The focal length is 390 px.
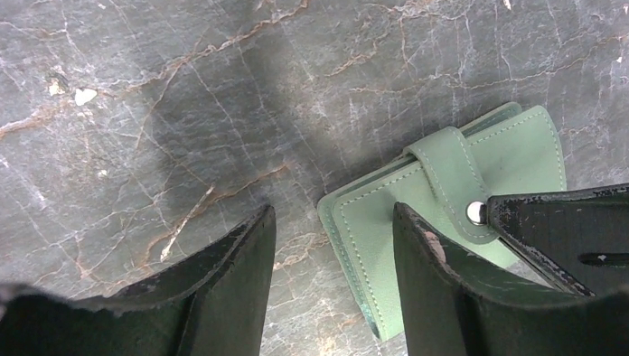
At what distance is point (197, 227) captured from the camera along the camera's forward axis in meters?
0.147

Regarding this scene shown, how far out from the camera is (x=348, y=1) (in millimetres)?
137

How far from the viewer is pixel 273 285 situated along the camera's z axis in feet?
0.541

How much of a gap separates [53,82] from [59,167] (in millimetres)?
27

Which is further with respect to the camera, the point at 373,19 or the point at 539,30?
the point at 539,30

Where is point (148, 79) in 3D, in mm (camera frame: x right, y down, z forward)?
(-53, -31, 127)

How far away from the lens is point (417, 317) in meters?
0.102

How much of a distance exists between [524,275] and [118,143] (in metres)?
0.210

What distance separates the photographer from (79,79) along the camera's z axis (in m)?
0.121

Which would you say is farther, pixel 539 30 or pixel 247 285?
pixel 539 30

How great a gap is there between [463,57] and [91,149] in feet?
0.468

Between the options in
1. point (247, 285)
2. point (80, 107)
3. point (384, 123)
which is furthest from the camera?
point (384, 123)

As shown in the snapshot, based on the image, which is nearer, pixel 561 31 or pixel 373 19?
pixel 373 19

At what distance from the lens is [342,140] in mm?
154

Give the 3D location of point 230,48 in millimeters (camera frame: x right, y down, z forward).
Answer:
(-28, -43, 131)

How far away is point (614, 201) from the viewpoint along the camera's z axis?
0.123 meters

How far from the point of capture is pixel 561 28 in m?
0.168

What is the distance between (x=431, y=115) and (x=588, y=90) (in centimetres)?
9.2

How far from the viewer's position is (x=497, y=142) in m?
0.158

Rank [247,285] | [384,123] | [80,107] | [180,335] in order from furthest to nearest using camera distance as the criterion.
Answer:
[384,123], [80,107], [247,285], [180,335]

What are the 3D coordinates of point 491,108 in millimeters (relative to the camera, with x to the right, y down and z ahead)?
(80, -31, 170)

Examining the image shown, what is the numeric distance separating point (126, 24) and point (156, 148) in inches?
1.56

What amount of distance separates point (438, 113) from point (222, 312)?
0.121 metres
